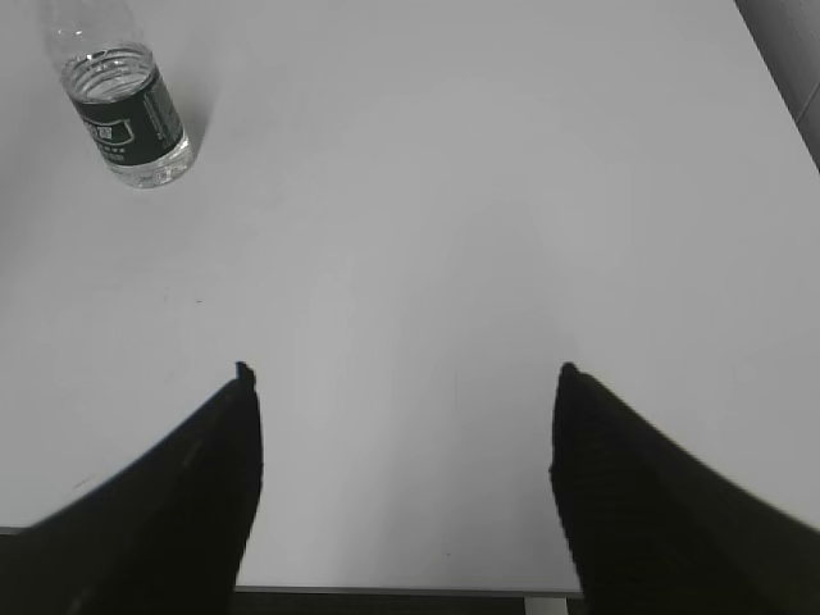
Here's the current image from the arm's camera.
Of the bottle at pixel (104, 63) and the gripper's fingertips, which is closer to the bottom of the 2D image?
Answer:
the gripper's fingertips
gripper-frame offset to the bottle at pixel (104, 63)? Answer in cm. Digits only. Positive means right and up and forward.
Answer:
(-17.7, 3.6, 30.9)
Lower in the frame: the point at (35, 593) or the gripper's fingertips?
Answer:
the point at (35, 593)
